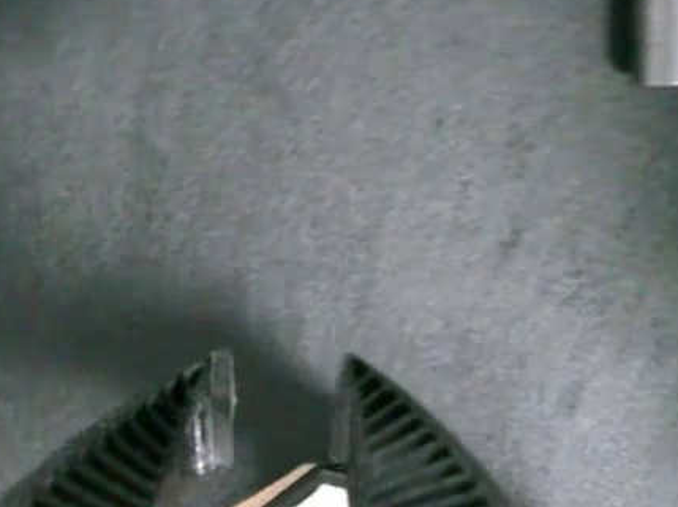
the grey sleeve located at (677, 7) depth value (centimeters): 18.6
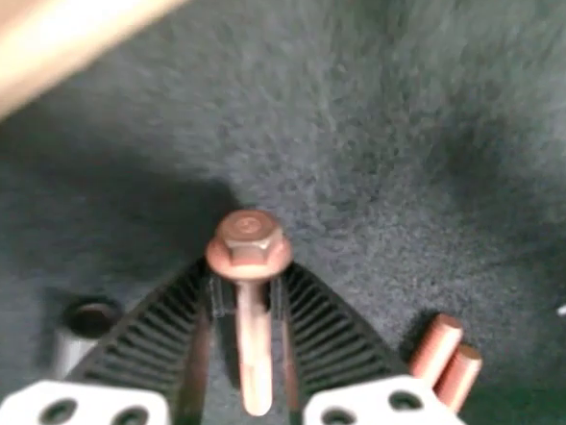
the copper bolt located at (250, 258) depth value (centimeters): 10.7
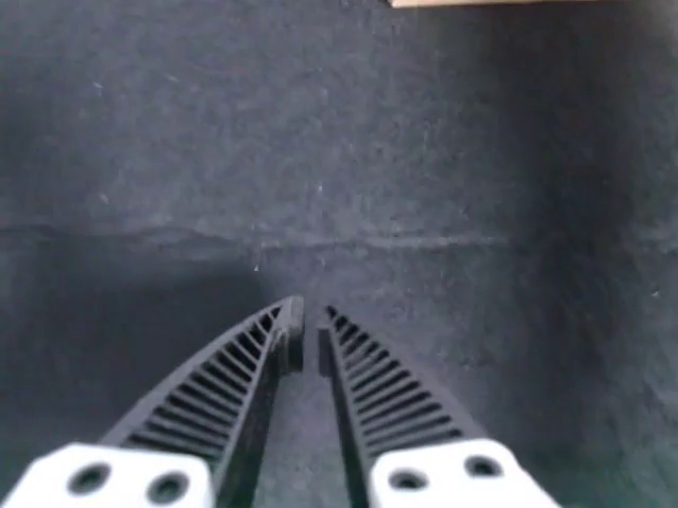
the table located at (319, 160) depth value (centimeters): 16.6
